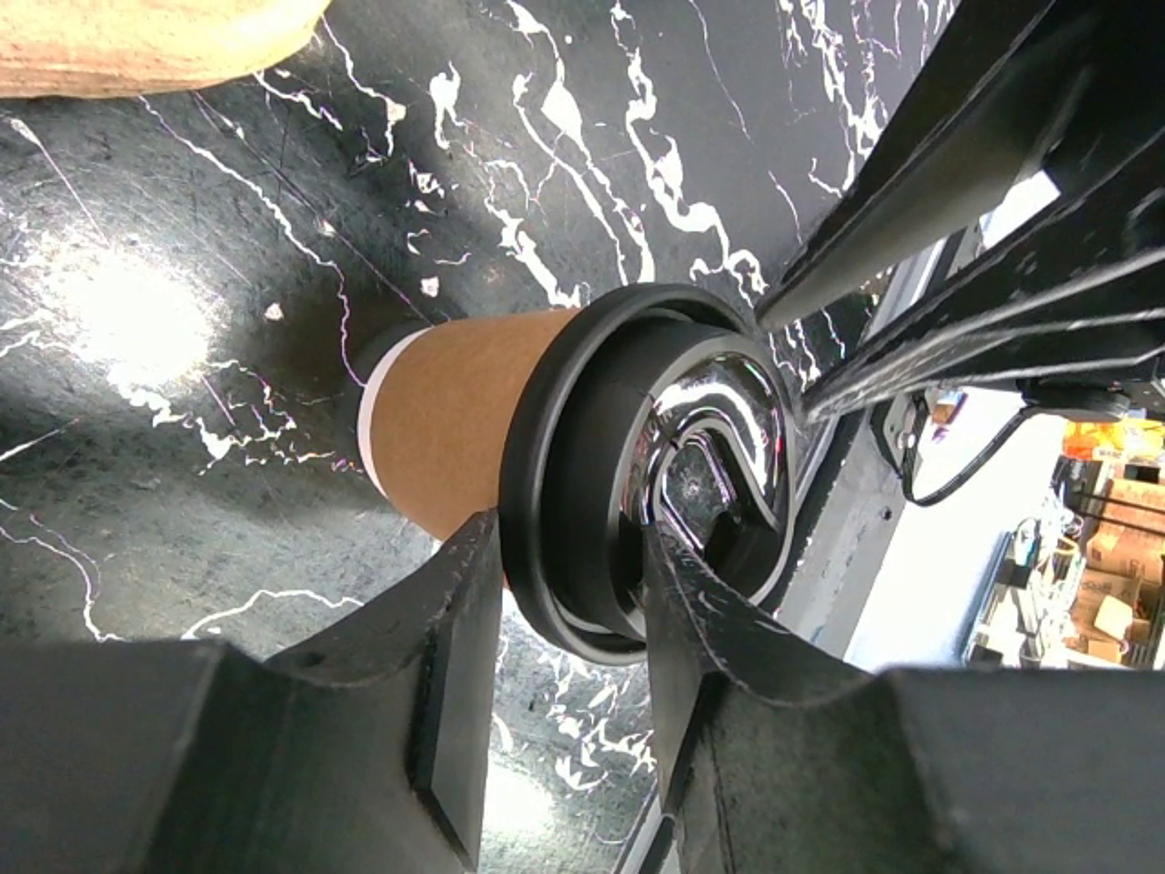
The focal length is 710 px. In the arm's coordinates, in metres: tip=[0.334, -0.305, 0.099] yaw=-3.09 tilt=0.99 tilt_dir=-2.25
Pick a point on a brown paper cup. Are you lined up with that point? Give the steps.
Brown paper cup: pixel (439, 401)
Going straight down, the gripper lands at: (576, 535)
Offset right in the image ≈ -0.004 m
Offset up in the image ≈ 0.024 m
Image right, in the arm's axes = (cos(yaw), sin(yaw)) = (cos(-3.09), sin(-3.09)) = (-0.999, -0.052)
Image up, in the arm's axes = (-sin(yaw), cos(yaw)) = (0.052, -0.999)
Move = offset right × image right + offset up × image up = -0.004 × (-0.999, -0.052) + 0.024 × (0.052, -0.999) = (0.005, -0.024) m
New position = tip + move = (0.334, -0.305) + (0.005, -0.024) = (0.339, -0.329) m
Distance to move = √(0.005² + (-0.024)²) = 0.025 m
Lined up (within 0.02 m)? 0.025 ≥ 0.02, so no
